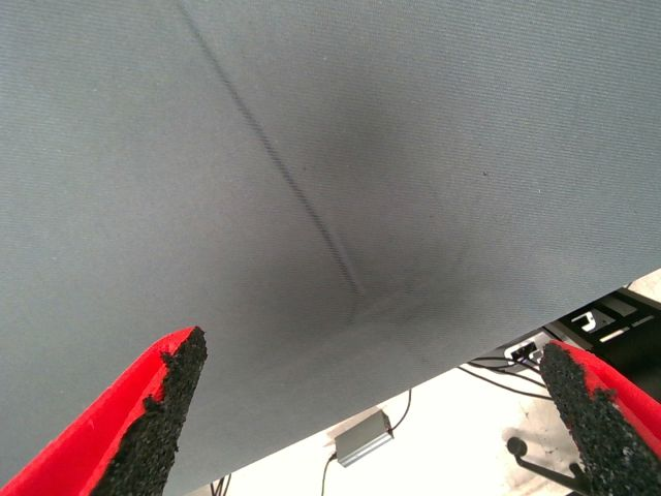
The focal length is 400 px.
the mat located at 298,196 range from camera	16.2 cm.
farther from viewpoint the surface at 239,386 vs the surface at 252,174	The surface at 239,386.
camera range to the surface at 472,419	140.9 cm.
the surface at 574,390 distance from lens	8.5 cm.
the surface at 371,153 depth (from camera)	15.7 cm.
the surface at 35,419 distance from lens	19.4 cm.
